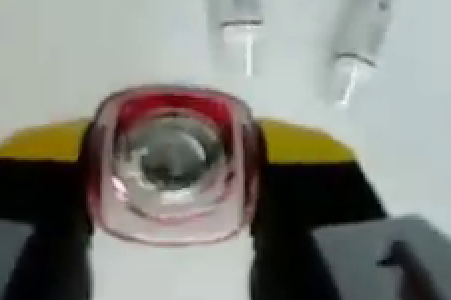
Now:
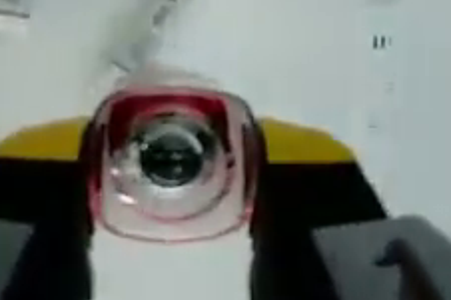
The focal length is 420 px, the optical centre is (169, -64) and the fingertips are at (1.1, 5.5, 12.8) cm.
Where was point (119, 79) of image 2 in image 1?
[352, 74]
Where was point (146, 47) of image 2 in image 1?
[379, 34]
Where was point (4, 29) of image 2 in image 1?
[233, 39]
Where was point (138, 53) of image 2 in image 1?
[375, 41]
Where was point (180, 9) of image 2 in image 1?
out of view
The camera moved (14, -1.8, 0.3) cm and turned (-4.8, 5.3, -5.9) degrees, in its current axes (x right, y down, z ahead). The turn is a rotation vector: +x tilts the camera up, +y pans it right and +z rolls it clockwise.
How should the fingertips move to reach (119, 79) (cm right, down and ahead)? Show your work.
In image 1: (352, 74)
Lens distortion: too large to triangulate
Depth ≈ 31.3 cm
Right of the camera ≈ -3.9 cm
Down from the camera ≈ 11.2 cm
From the fingertips = (right, down, depth) - fingertips = (-3.9, 11.2, 31.3) - (1.1, 5.5, 12.8) = (-5.0, 5.7, 18.5) cm
Between the fingers? no
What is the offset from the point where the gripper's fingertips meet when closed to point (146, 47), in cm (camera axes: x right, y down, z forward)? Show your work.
In image 1: (379, 34)
Lens distortion: too large to triangulate
Depth ≈ 30.5 cm
Right of the camera = (x - centre x) × depth / focal length = (146 - 169) × 30.5 / 420 = -1.7 cm
Down from the camera = (y - centre y) × depth / focal length = (47 - (-64)) × 30.5 / 420 = 8.1 cm
From the fingertips = (right, down, depth) - fingertips = (-1.7, 8.1, 30.5) - (1.1, 5.5, 12.8) = (-2.8, 2.6, 17.7) cm
Between the fingers? no
